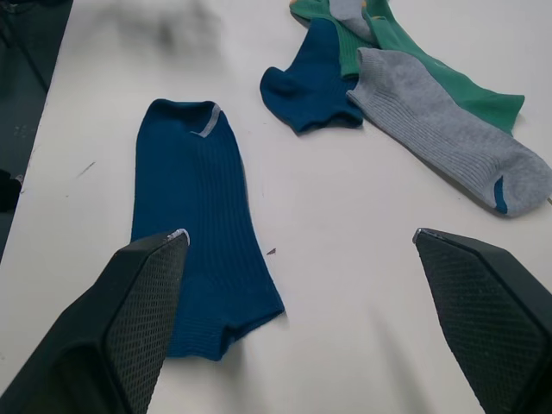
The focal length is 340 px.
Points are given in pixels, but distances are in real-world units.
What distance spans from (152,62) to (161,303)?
0.33 metres

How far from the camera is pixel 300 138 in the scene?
0.29 meters

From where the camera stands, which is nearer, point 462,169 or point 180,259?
point 180,259

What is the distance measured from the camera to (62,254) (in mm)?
215

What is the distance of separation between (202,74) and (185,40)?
2.66 inches

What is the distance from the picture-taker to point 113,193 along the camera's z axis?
245 mm

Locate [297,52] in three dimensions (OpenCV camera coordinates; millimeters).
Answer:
(27, -174, 378)

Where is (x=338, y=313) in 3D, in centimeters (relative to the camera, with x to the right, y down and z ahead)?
(3.9, 6.6, 20.4)

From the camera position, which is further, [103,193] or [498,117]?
[498,117]

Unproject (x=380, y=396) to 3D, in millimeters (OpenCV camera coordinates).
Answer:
(58, 104, 180)

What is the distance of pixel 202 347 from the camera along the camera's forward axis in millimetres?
179

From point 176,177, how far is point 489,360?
0.728ft

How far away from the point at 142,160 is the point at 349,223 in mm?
163

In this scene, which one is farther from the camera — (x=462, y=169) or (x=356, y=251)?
(x=462, y=169)

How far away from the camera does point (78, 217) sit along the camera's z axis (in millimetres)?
231

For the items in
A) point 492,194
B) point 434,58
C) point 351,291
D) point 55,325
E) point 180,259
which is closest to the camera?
point 55,325

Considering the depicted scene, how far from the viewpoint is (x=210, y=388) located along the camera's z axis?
17.4 centimetres

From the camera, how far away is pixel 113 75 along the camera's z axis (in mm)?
327

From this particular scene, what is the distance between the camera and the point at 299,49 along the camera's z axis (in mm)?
364

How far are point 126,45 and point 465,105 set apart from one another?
36.1cm

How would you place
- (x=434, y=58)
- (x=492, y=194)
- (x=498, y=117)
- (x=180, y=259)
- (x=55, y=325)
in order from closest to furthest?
1. (x=55, y=325)
2. (x=180, y=259)
3. (x=492, y=194)
4. (x=498, y=117)
5. (x=434, y=58)

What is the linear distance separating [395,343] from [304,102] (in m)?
0.22

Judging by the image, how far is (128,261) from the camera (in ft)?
0.24
